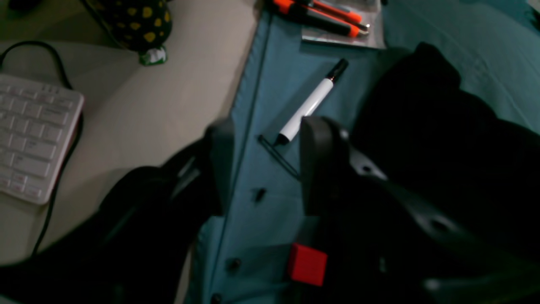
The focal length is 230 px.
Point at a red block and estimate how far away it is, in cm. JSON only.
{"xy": [307, 264], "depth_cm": 22.2}
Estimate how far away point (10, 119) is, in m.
0.23
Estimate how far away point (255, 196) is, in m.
0.26
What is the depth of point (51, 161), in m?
0.23
